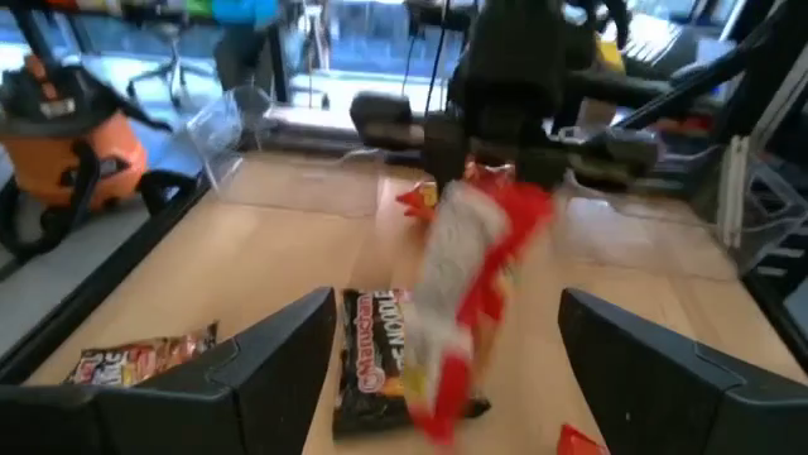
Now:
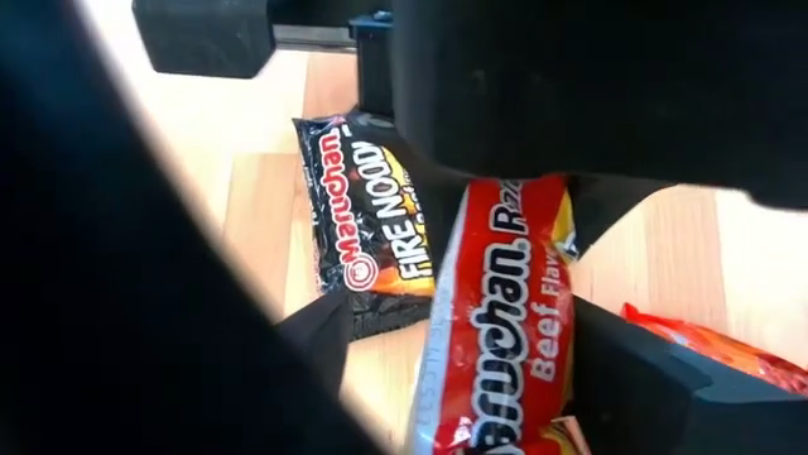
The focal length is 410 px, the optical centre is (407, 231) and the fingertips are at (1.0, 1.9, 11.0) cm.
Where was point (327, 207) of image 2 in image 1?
[355, 338]
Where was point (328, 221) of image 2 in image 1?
[354, 348]
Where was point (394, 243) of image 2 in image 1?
[398, 361]
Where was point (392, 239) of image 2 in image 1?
[397, 358]
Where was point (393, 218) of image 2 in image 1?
[399, 345]
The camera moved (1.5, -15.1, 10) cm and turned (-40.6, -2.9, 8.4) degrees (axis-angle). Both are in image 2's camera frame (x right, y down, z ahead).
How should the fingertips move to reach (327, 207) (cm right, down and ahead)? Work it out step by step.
Same point in image 1: (355, 338)
Lens distortion: small
Corrected for the turn = (355, 338) rotated by (40.6, 2.9, -8.4) degrees = (368, 38)
Disparity in y = 38 - 207 = -169 px
Pixels from centre = 38 - 231 = -193 px
Depth = (focal length × move down - pixels from centre × move ahead) / disparity = (410 × (-15.1) - (-193) × 10) / (-169) = (-6191 - (-1930)) / (-169) = -4261 / (-169) = 25.2 cm
Right of the camera = (x - centre x) × depth / focal length = (327 - 407) × 25.2 / 410 = -4.9 cm
Down from the camera = (y - centre y) × depth / focal length = (207 - 231) × 25.2 / 410 = -1.5 cm
From the fingertips = (right, down, depth) - fingertips = (-4.9, -1.5, 25.2) - (1.0, 1.9, 11.0) = (-5.9, -3.4, 14.2) cm
Would closing now pinch that exact spot? no
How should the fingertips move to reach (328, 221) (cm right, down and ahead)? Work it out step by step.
Same point in image 1: (354, 348)
Lens distortion: small
Corrected for the turn = (354, 348) rotated by (40.6, 2.9, -8.4) degrees = (369, 50)
Disparity in y = 50 - 221 = -171 px
Pixels from centre = 50 - 231 = -181 px
Depth = (focal length × move down - pixels from centre × move ahead) / disparity = (410 × (-15.1) - (-181) × 10) / (-171) = (-6191 - (-1810)) / (-171) = -4381 / (-171) = 25.6 cm
Right of the camera = (x - centre x) × depth / focal length = (328 - 407) × 25.6 / 410 = -4.9 cm
Down from the camera = (y - centre y) × depth / focal length = (221 - 231) × 25.6 / 410 = -0.6 cm
From the fingertips = (right, down, depth) - fingertips = (-4.9, -0.6, 25.6) - (1.0, 1.9, 11.0) = (-5.9, -2.5, 14.6) cm
Would closing now pinch that exact spot? no
